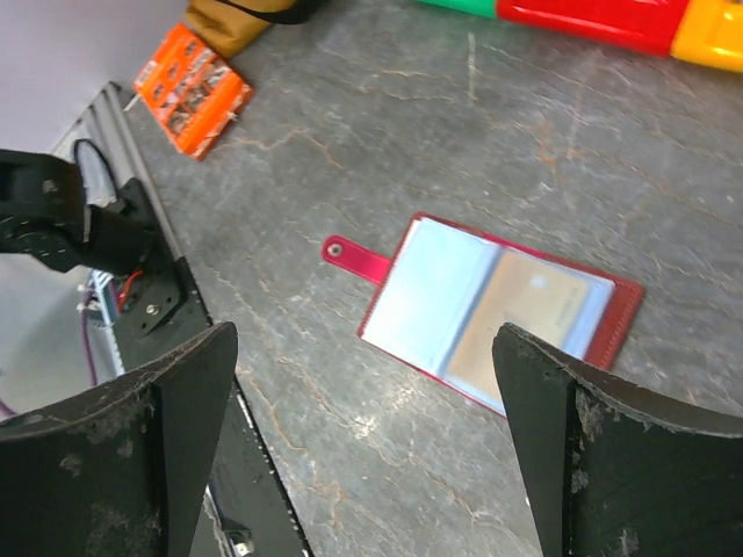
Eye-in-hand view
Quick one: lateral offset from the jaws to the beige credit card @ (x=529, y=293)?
10.2 centimeters right
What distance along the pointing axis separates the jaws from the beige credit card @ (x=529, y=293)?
around 8.8 centimeters
